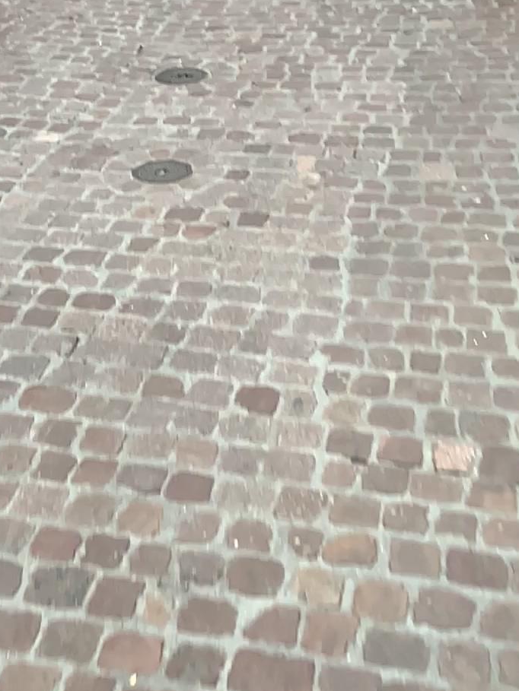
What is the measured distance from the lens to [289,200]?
3568mm

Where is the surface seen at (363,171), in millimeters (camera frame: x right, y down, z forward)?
(320, -535, 3735)

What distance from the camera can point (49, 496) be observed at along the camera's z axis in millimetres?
2379

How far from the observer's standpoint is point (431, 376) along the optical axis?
2757 millimetres

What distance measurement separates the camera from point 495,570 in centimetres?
223

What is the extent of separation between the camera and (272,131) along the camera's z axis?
4032mm

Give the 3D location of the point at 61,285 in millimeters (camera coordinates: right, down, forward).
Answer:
(-510, -153, 3108)

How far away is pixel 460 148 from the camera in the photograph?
12.7 ft

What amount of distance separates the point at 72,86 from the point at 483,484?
2.59 meters

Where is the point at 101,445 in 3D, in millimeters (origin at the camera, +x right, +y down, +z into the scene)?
(-328, 206, 2529)

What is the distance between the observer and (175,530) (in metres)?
2.30

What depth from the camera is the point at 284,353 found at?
112 inches

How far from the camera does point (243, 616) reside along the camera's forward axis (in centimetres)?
212
